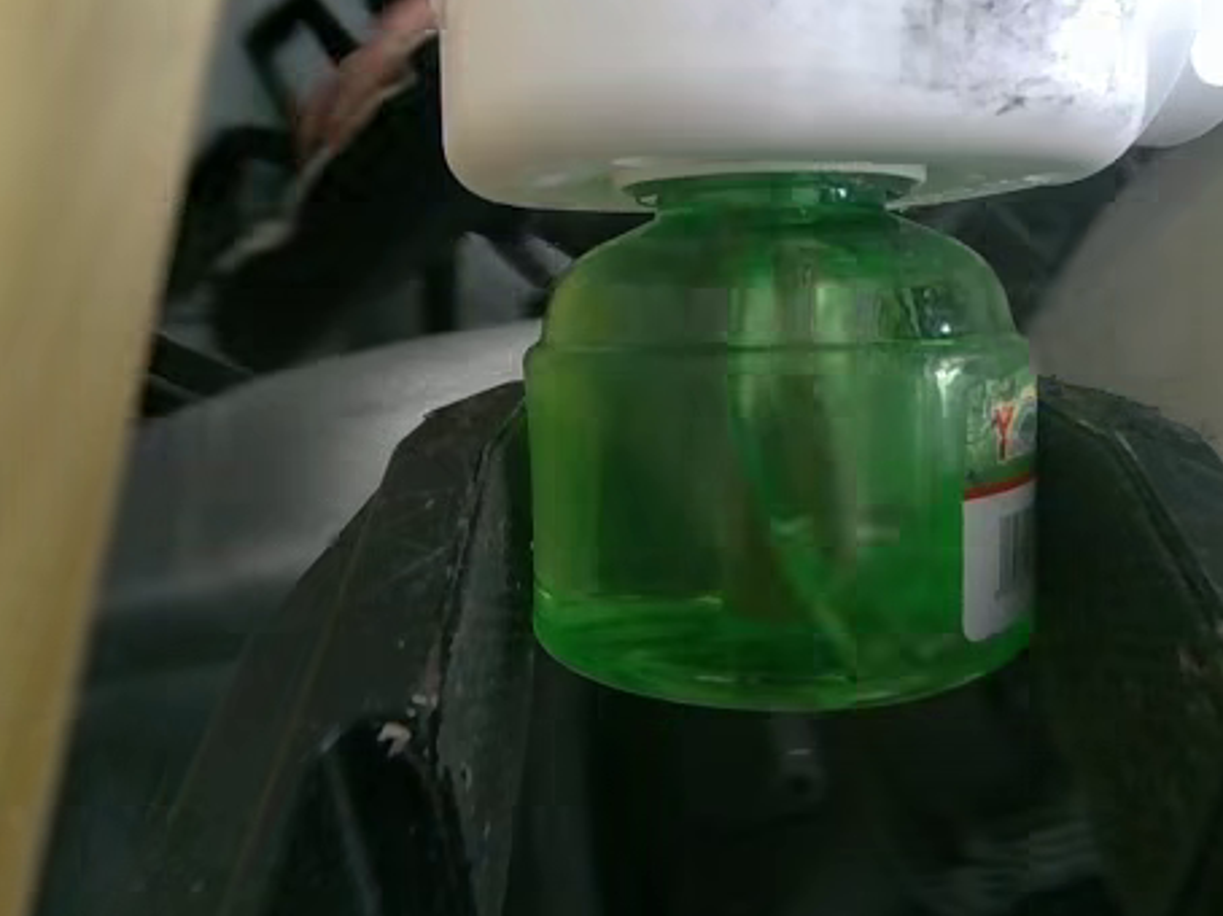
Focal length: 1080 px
The green bottle lies at roughly 3 in from the camera.
